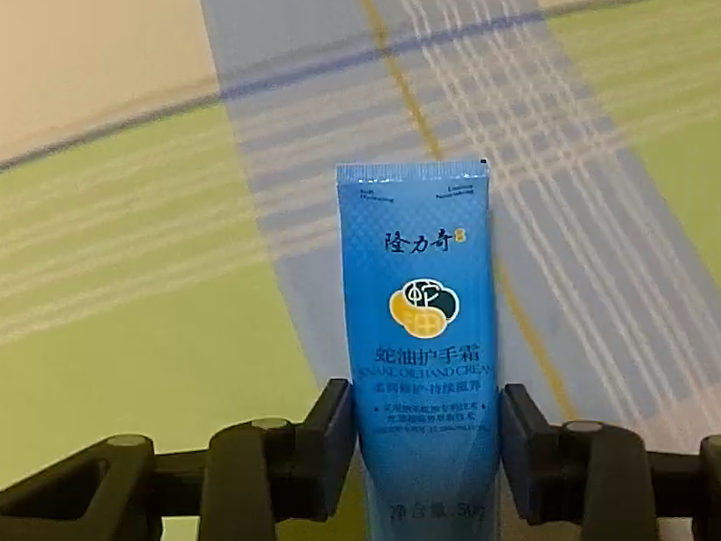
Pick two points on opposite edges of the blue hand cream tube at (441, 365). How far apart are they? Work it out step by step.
Actual size ≈ 3.4 cm
Edges: (352, 370), (495, 363)
Size in the image = √((495 - 352)² + (370 - 363)²) = 143 px
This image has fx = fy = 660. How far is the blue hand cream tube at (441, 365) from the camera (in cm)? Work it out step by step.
Depth = focal length · actual size / size in the image = 660 · 3.4 / 143 = 15.7 cm
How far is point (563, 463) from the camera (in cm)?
10.3
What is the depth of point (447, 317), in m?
0.153
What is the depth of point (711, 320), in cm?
22.3
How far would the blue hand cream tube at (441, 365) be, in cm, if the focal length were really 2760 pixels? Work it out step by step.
Depth = focal length · actual size / size in the image = 2760 · 3.4 / 143 = 65.6 cm
